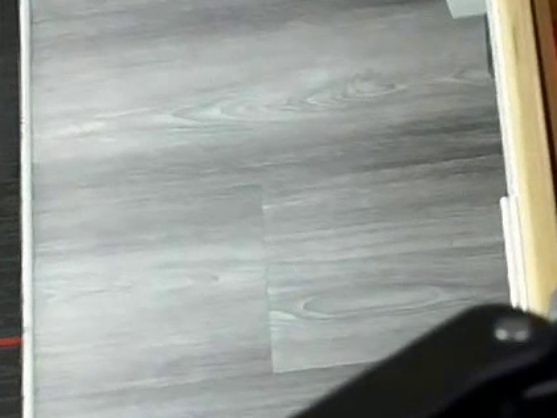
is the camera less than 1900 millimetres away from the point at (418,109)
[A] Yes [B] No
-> [A]
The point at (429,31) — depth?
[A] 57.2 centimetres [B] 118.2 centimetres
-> [B]
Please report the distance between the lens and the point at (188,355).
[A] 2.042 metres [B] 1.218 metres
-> [B]
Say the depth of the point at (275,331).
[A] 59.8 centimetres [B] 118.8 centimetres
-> [B]
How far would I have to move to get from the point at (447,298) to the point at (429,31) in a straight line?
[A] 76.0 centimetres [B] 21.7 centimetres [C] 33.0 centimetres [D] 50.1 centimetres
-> [C]
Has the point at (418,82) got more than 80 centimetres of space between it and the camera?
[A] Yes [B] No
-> [A]
